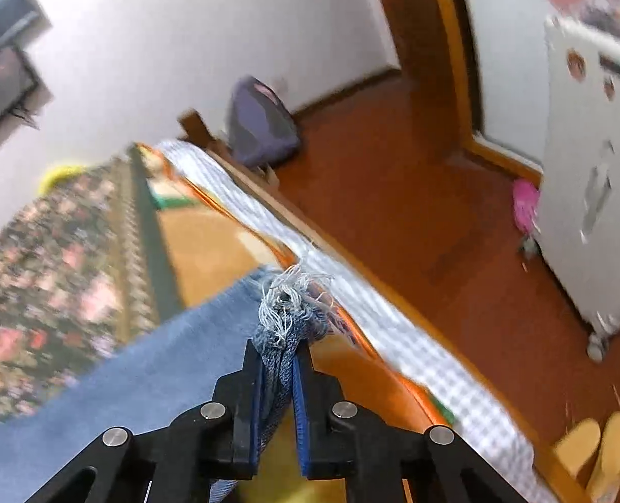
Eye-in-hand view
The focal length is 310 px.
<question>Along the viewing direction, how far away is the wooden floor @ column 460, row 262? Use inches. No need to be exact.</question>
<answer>34</answer>
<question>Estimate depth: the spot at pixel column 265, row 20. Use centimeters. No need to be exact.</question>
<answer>134</answer>
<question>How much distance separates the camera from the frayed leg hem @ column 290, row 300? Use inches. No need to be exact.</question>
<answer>5</answer>
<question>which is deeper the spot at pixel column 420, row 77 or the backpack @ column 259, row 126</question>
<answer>spot at pixel column 420, row 77</answer>
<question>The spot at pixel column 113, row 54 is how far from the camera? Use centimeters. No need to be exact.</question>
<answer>103</answer>
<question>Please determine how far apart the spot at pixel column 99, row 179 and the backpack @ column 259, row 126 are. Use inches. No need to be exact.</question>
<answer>37</answer>
